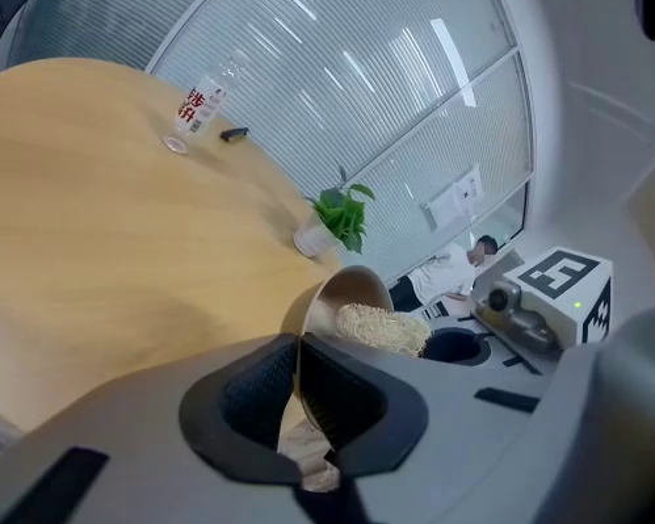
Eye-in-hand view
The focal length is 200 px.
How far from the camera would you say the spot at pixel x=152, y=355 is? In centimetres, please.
13.2 cm
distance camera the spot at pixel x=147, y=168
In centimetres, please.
21.1 cm
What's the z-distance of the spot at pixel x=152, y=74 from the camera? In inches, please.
16.2 in
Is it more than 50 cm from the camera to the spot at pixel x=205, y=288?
no
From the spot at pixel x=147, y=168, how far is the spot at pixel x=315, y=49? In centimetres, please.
86.6 cm
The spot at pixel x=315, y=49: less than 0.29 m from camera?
no
